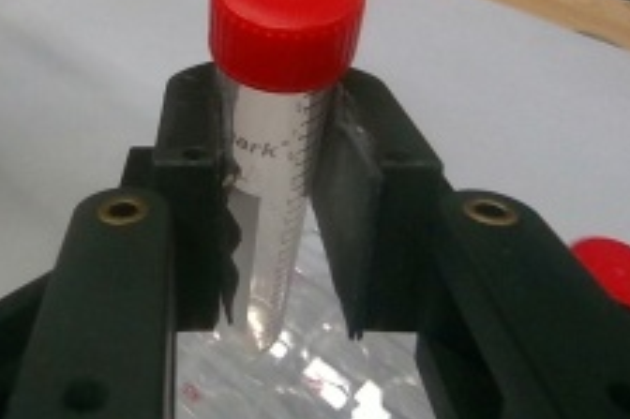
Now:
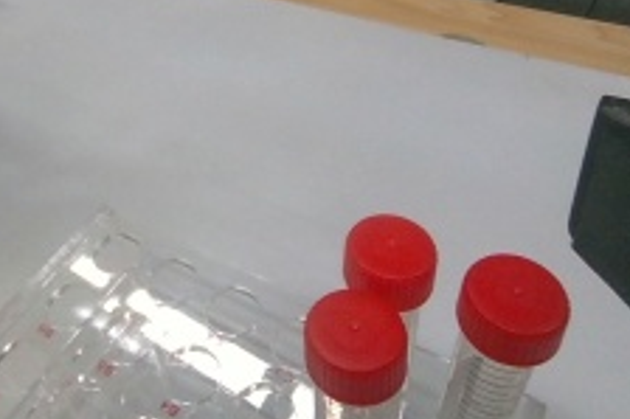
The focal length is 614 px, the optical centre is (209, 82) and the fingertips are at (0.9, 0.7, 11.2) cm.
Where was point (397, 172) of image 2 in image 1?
[527, 171]
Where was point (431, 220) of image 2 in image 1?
[562, 226]
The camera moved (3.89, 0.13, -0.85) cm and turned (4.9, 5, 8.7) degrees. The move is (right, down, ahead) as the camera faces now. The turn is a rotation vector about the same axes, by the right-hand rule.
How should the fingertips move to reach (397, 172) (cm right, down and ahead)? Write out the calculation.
In image 1: (527, 171)
Lens distortion: small
Corrected for the turn = (527, 171) rotated by (-4.9, -5, -8.7) degrees = (479, 176)
Parallax in x = 479 - 397 = 82 px
Pixels from centre = 479 - 209 = 270 px
Depth = (focal length * move right - pixels from centre * move ahead) / parallax = (614 * 3.89 - 270 * (-0.85)) / 82 = (2388.46 - (-229.5)) / 82 = 2617.96 / 82 = 31.9 cm
Right of the camera = (x - centre x) * depth / focal length = (397 - 209) * 31.9 / 614 = 9.8 cm
Down from the camera = (y - centre y) * depth / focal length = (172 - 82) * 31.9 / 614 = 4.7 cm
Offset = (right, down, depth) - fingertips = (9.8, 4.7, 31.9) - (0.9, 0.7, 11.2) = (8.9, 4.0, 20.7) cm
Between the fingers? no
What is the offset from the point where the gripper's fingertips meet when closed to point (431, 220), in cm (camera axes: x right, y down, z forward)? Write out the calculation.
In image 1: (562, 226)
Lens distortion: small
Corrected for the turn = (562, 226) rotated by (-4.9, -5, -8.7) degrees = (521, 224)
Parallax in x = 521 - 431 = 90 px
Pixels from centre = 521 - 209 = 312 px
Depth = (focal length * move right - pixels from centre * move ahead) / parallax = (614 * 3.89 - 312 * (-0.85)) / 90 = (2388.46 - (-265.2)) / 90 = 2653.66 / 90 = 29.5 cm
Right of the camera = (x - centre x) * depth / focal length = (431 - 209) * 29.5 / 614 = 10.7 cm
Down from the camera = (y - centre y) * depth / focal length = (220 - 82) * 29.5 / 614 = 6.6 cm
Offset = (right, down, depth) - fingertips = (10.7, 6.6, 29.5) - (0.9, 0.7, 11.2) = (9.8, 5.9, 18.3) cm
Between the fingers? no
